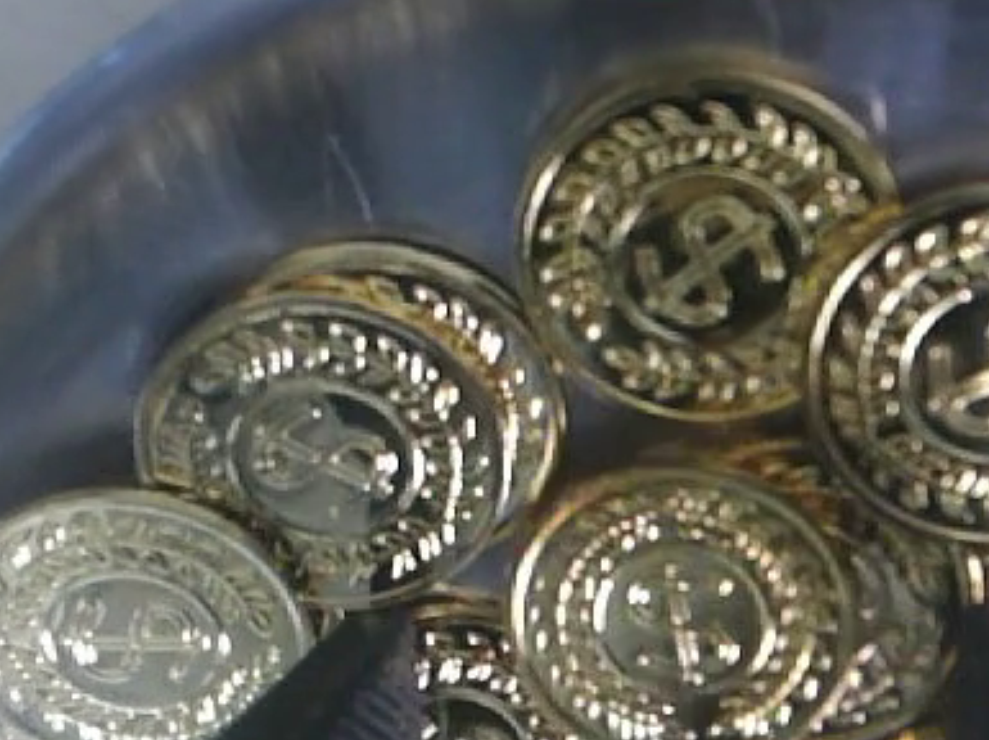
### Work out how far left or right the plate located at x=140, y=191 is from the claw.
Approximately 1.9in to the left.

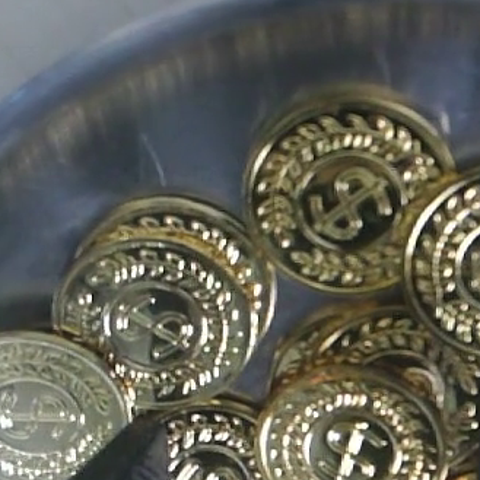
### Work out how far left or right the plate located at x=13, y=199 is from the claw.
Approximately 2.0in to the left.

